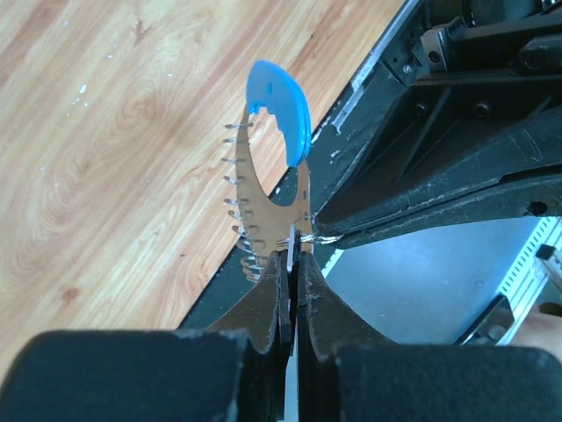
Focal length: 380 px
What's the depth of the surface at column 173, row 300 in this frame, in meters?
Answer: That's 0.426 meters.
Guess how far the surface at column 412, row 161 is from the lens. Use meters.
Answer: 0.151 meters.
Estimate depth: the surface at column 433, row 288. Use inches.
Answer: Close to 23.4 inches.
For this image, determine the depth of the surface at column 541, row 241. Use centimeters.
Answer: It's roughly 68.7 centimeters from the lens.
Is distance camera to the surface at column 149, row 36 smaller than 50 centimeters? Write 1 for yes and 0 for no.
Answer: 1
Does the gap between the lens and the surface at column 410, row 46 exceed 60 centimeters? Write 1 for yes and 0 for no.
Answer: 0
